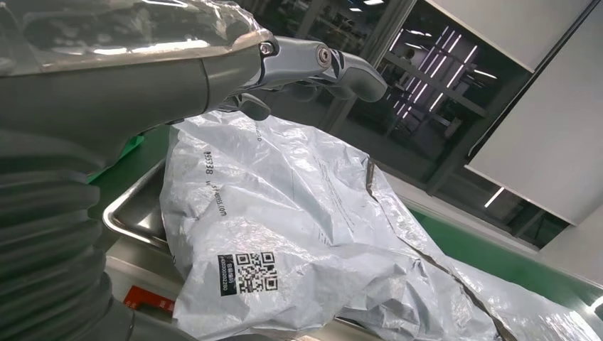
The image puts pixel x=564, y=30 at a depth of 219 cm.
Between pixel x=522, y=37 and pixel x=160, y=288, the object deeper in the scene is pixel x=522, y=37.
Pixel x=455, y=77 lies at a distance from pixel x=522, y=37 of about 50 cm.
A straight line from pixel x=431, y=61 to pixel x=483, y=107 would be 60 cm long.
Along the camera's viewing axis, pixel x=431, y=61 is 249 cm out.
